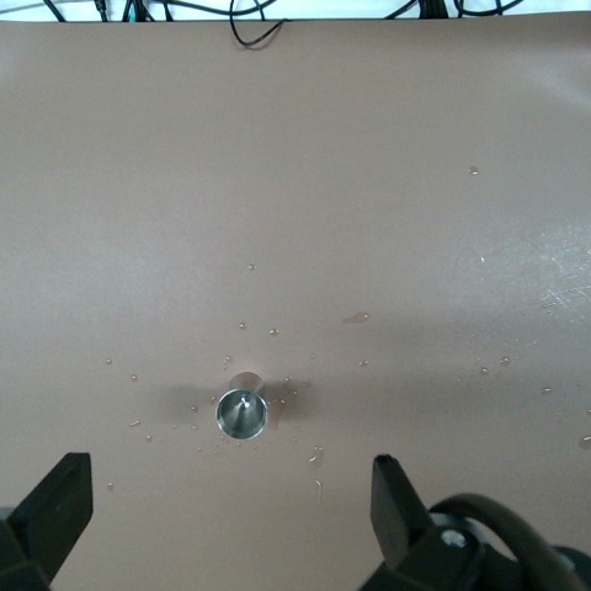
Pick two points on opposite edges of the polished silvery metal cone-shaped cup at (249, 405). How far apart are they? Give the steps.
Real span: about 4.5 cm
Edges: (218, 405), (266, 405)
Span in the image = 266 - 218 = 48 px
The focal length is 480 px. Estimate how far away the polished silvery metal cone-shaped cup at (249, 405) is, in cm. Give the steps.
Distance from the camera = focal length * real span / span in the image = 480 * 4.5 / 48 = 45.0 cm
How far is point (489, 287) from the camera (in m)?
0.556
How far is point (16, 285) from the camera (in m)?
0.558
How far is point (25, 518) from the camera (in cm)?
11.5
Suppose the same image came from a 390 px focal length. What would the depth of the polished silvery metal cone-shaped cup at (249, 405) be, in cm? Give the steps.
Distance from the camera = focal length * real span / span in the image = 390 * 4.5 / 48 = 36.6 cm
